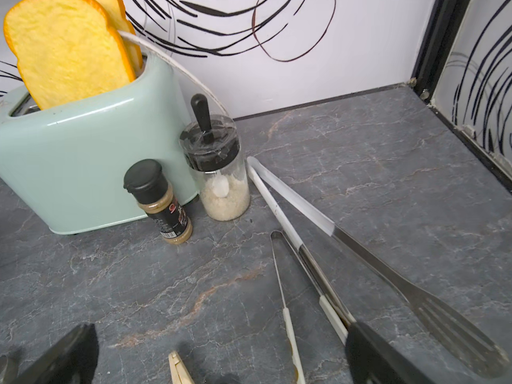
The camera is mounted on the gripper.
- To help someone find the spice jar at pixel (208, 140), should I tell them to look right of the mint-green toaster in the image?
Options: yes | no
- yes
- Which side of the spice jar, right or left in the camera view, faces away from the mint-green toaster?
Options: left | right
- right
